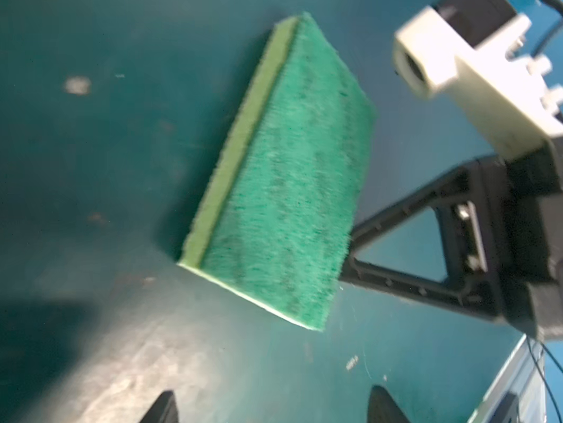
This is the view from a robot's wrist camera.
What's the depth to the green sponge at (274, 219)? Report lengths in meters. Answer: 0.139m
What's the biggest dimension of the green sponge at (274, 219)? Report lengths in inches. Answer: 4.3in
